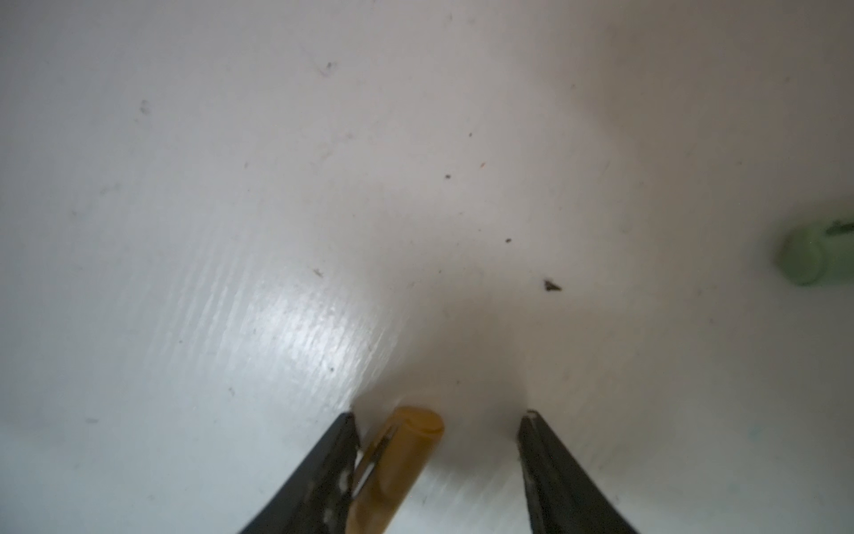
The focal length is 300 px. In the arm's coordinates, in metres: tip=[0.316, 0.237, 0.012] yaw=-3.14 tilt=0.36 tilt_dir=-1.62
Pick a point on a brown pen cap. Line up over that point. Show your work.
Brown pen cap: pixel (396, 463)
Spot straight below the gripper: (435, 431)
Gap right in the picture: about -0.012 m
Gap up in the picture: about -0.005 m
Picture right, in the arm's axes = (cos(yaw), sin(yaw)) = (cos(-3.14), sin(-3.14)) = (-1.000, -0.002)
Picture up, in the arm's axes = (-sin(yaw), cos(yaw)) = (0.002, -1.000)
Move = gap right * picture right + gap up * picture up = -0.012 * (-1.000, -0.002) + (-0.005) * (0.002, -1.000) = (0.012, 0.005) m
Goal = tip + move = (0.316, 0.237) + (0.012, 0.005) = (0.328, 0.242) m
Length of the move = sqrt(0.012^2 + 0.005^2) = 0.013 m
Lined up to begin with (within 0.02 m)? 0.013 < 0.02, so yes
